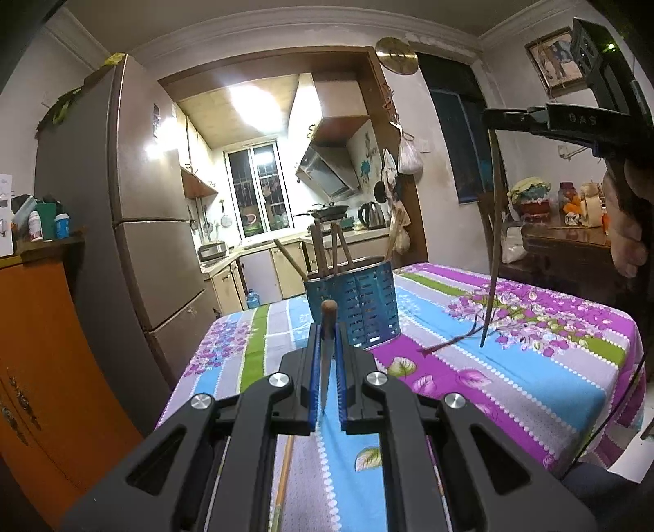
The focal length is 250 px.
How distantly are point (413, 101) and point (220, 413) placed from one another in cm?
186.9

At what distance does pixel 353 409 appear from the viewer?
0.066 meters

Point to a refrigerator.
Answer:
[122,228]

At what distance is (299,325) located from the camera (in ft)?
1.868

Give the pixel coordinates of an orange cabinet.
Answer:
(44,368)

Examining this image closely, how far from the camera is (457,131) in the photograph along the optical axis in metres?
1.561

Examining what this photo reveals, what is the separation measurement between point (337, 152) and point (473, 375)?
2.305 meters

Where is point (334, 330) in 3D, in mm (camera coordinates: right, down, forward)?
(3, 28, 114)

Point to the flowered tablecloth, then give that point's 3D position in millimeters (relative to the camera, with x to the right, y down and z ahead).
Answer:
(510, 368), at (236, 126, 243)

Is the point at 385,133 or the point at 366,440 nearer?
the point at 366,440

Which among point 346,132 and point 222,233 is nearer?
point 346,132

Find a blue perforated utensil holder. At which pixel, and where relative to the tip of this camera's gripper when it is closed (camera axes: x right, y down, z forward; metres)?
(360,305), offset (0.051, 0.020, 0.262)

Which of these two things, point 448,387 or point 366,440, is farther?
point 448,387

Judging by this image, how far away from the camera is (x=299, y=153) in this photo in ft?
8.417

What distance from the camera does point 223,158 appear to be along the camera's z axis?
3.125 metres

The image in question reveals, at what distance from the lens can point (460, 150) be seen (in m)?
1.581

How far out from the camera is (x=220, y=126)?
7.928ft

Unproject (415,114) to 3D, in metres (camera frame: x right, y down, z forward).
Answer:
(0.584, -1.047, 1.375)

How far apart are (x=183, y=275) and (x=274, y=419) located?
1035 mm

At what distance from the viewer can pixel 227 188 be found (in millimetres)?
3192

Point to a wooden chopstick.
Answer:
(327, 351)

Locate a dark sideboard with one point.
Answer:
[572, 254]

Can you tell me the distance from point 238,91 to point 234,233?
193.8cm
